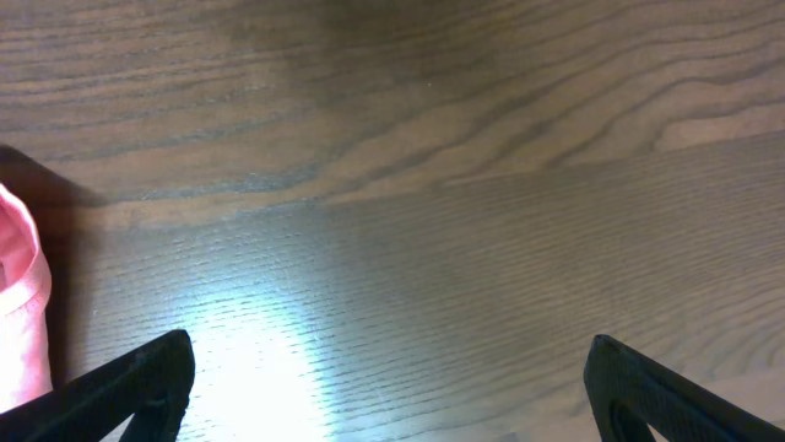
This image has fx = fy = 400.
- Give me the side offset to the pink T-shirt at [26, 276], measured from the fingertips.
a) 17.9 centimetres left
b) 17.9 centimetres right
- a
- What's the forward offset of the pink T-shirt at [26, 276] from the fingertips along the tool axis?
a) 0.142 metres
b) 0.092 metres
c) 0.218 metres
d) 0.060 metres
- b
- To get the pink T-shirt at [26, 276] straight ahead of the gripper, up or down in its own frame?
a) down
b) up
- a
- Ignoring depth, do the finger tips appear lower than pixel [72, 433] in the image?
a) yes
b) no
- b
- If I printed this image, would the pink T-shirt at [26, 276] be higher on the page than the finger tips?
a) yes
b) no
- a
